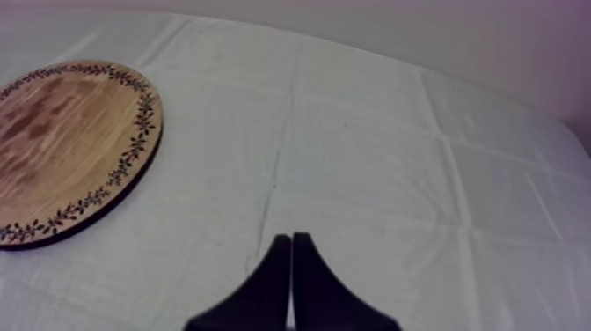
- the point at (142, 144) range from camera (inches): 12.9
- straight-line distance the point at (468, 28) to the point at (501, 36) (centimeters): 7.5
